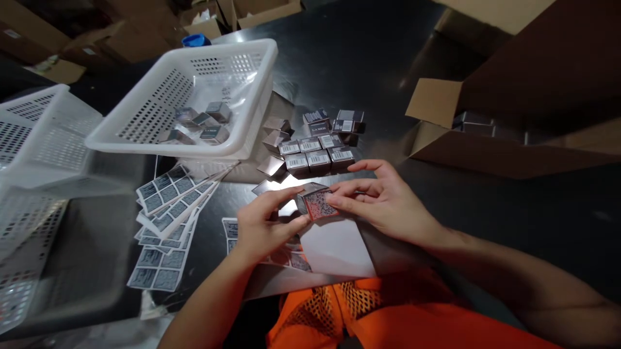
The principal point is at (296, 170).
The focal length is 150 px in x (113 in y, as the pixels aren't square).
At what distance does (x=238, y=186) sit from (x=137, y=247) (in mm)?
271

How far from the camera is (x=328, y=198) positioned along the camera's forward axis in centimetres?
18.3

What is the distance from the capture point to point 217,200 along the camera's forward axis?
0.334 meters

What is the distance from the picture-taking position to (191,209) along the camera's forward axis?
1.094 ft

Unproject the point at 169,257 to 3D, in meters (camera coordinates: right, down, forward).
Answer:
(-0.247, 0.224, 0.298)

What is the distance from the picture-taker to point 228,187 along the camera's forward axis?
0.347 meters

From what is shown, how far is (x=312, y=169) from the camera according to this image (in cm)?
32.0

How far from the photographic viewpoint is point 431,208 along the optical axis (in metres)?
0.284

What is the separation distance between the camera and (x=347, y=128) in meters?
0.300

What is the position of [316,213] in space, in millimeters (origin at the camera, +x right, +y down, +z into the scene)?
(25, 69, 190)

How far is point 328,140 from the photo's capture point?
0.978 ft

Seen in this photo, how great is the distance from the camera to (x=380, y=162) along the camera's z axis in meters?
0.179

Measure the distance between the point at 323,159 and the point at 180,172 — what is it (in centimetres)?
35.7

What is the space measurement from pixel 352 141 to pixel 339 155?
0.299ft

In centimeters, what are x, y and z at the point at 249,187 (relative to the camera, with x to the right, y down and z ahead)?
(-10.2, 4.7, 33.7)

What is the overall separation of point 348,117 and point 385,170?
8.08 inches

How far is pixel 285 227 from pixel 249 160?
245mm
